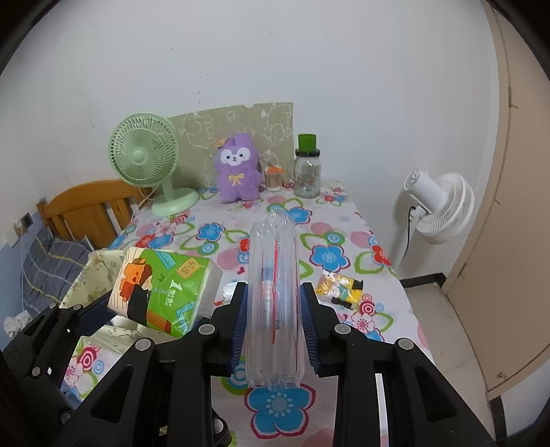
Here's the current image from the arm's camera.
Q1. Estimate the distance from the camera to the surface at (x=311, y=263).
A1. The surface at (x=311, y=263) sits about 39.8 cm away.

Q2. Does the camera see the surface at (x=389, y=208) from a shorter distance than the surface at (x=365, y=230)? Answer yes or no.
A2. no

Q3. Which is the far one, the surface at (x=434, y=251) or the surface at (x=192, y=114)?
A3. The surface at (x=434, y=251) is further away.

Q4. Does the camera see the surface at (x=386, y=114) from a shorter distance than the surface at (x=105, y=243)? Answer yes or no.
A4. yes

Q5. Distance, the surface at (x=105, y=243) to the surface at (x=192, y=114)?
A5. About 77.8 cm.

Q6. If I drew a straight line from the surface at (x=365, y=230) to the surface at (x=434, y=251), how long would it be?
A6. roughly 87.6 cm

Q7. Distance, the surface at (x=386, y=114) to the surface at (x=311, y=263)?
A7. 60.6 cm or so.

